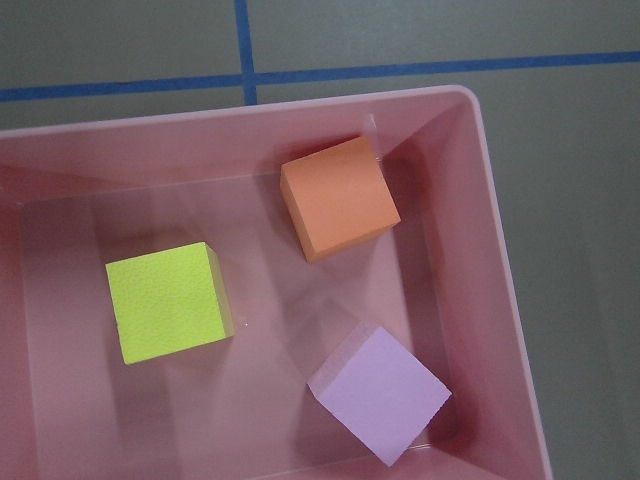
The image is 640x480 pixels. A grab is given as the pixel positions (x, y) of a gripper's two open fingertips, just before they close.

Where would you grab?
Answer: [[112, 318], [237, 286]]

